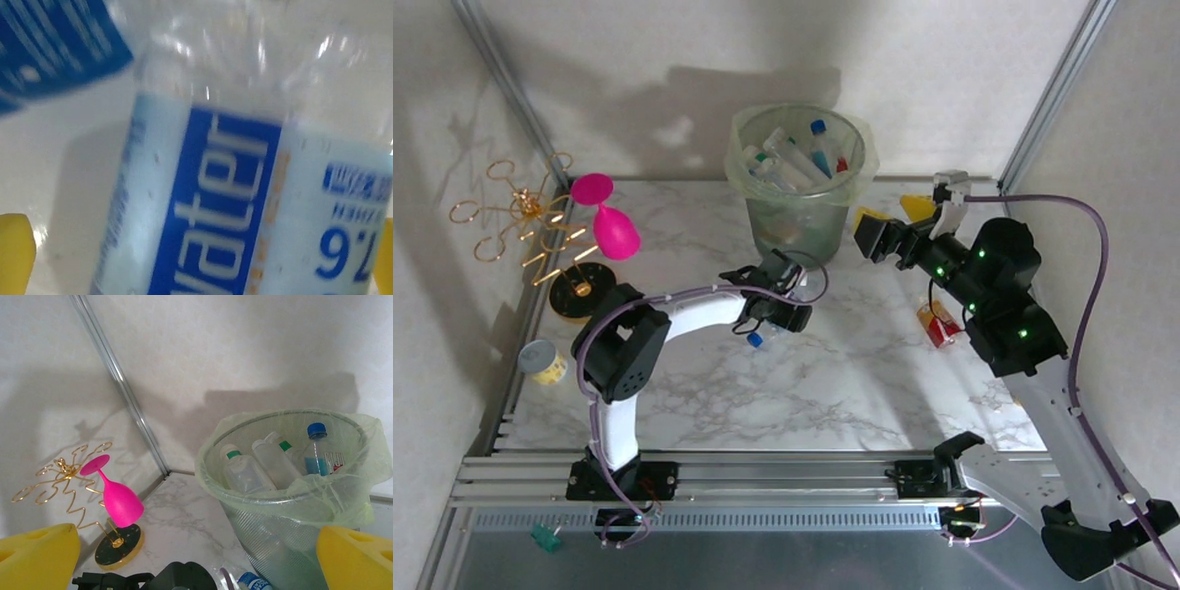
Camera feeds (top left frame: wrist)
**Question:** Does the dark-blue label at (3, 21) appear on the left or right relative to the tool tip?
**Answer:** left

